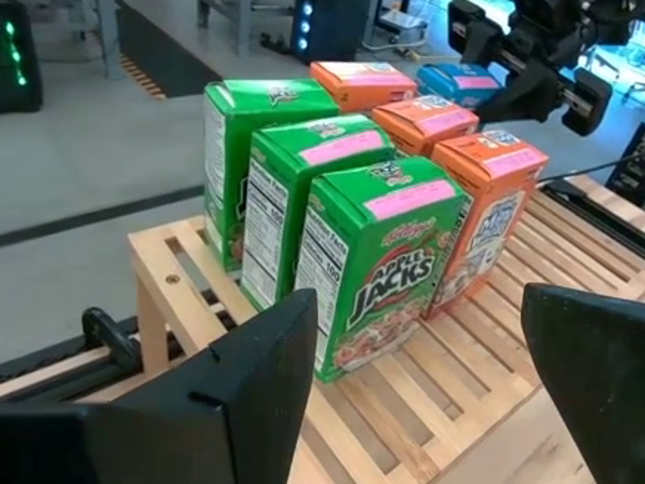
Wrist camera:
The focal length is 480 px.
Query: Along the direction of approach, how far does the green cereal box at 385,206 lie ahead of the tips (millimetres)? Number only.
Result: 112
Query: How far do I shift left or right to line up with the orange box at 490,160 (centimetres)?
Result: right: 5.7
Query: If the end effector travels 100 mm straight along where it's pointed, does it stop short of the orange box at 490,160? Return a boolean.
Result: true
